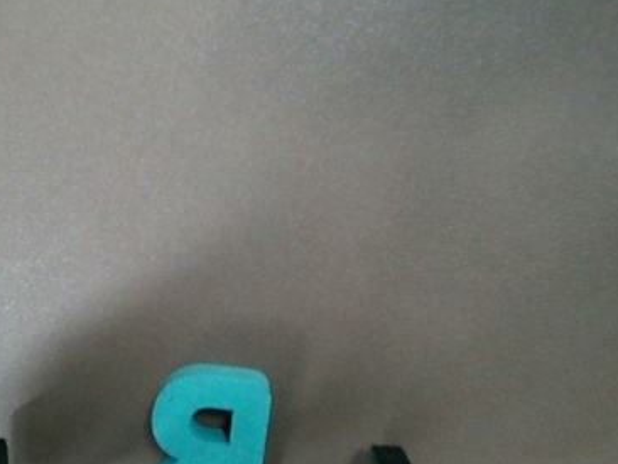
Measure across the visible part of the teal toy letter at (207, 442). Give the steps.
Real span ~ 2.4 cm
Endpoints: (154, 436), (264, 450)
Apparent span = sqrt((264 - 154)**2 + (450 - 436)**2) = 111 px
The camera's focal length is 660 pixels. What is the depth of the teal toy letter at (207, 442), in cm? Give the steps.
Distance = focal length * real span / apparent span = 660 * 2.4 / 111 = 14.3 cm
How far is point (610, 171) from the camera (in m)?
0.140
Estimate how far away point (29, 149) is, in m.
0.145
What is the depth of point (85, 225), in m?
0.146
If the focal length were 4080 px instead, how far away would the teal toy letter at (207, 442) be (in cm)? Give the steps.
Distance = focal length * real span / apparent span = 4080 * 2.4 / 111 = 88.2 cm
